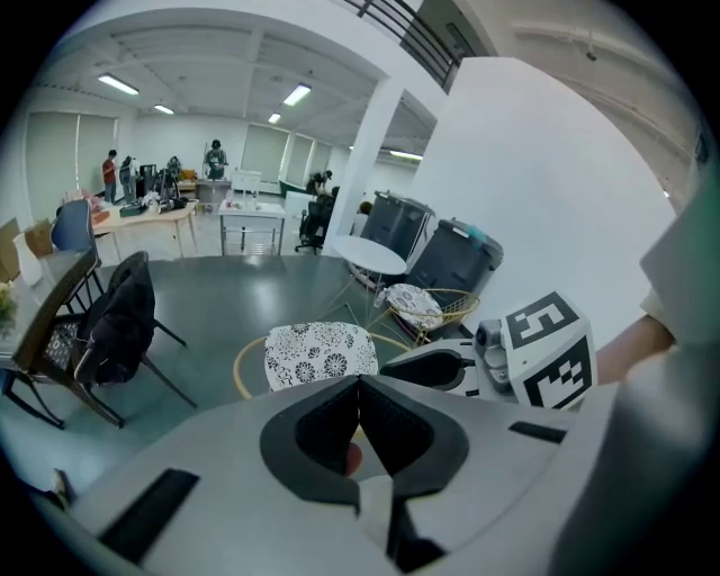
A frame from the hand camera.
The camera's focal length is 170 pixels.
- Under 7.1ft from the camera, pixel (302, 295)? Format: JSON
- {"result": true}
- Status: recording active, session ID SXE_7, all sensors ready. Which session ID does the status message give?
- SXE_7
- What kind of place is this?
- A large indoor workspace
- which one closer to camera, the cushion at pixel (320, 353) or pixel (281, 352)? Format: JSON
- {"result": "pixel (281, 352)"}
- At what distance from the camera does pixel (488, 384) appear, in feet? Format: JSON
- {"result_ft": 0.4}
- How far back from the lens is pixel (327, 313), in feet? Format: JSON
- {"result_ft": 4.8}
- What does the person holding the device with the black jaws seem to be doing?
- Operating a hand-held gripper
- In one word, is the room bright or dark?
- Bright
